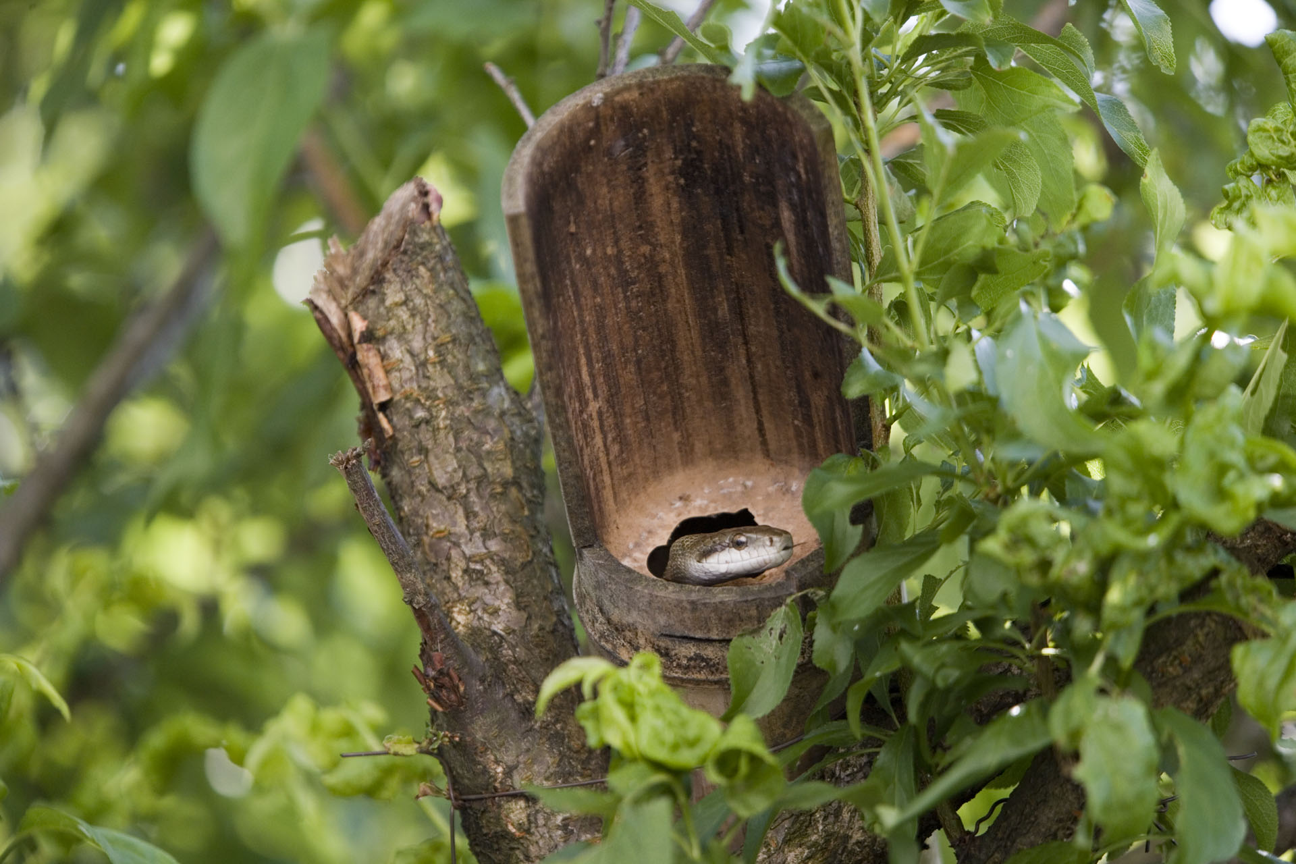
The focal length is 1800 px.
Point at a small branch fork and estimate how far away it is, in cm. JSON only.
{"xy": [407, 572], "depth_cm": 45.6}
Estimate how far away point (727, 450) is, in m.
0.520
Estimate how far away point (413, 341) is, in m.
0.503
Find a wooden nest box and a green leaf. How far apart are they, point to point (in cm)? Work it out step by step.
Wooden nest box: pixel (680, 341), depth: about 50.0 cm
Green leaf: pixel (254, 127), depth: about 60.6 cm
Gap in the image plane: about 16.1 cm
Depth gap = 60.6 - 50.0 = 10.6 cm
Distance = sqrt(gap in the image plane^2 + depth gap^2) = sqrt(16.1^2 + 10.6^2) = 19.3 cm
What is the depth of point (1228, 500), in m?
0.340
